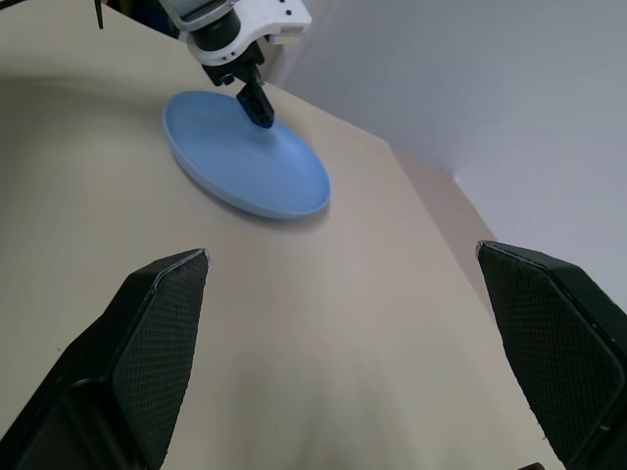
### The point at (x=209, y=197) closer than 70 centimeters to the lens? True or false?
true

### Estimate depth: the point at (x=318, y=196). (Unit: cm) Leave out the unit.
43.9

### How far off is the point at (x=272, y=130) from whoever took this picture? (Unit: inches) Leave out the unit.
19.2

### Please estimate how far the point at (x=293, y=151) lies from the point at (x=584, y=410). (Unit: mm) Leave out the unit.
449

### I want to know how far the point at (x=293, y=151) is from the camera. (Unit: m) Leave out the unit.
0.487

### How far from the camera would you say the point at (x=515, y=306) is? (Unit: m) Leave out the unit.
0.084

